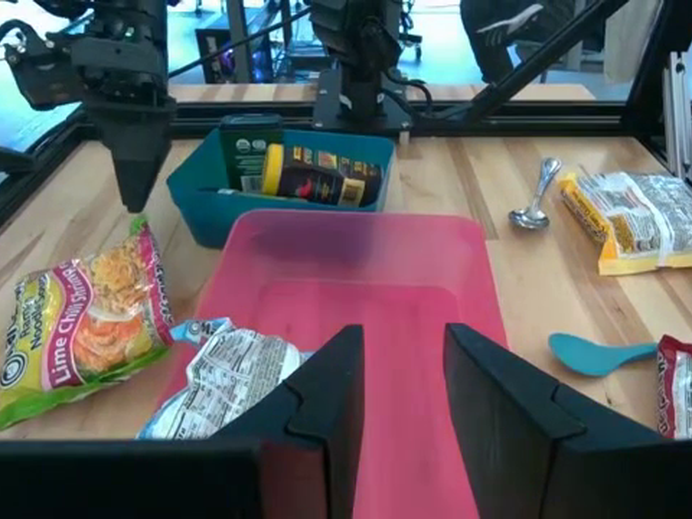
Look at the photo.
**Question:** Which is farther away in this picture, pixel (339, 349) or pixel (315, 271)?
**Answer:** I think pixel (315, 271).

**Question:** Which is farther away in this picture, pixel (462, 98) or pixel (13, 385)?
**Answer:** I think pixel (462, 98).

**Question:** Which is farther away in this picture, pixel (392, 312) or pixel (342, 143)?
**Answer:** I think pixel (342, 143).

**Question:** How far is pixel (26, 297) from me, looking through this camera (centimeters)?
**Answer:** Looks like 34.3 cm.

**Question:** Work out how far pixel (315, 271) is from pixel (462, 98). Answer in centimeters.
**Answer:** 42.7 cm

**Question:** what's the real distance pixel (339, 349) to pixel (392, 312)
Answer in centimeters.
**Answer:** roughly 29.1 cm

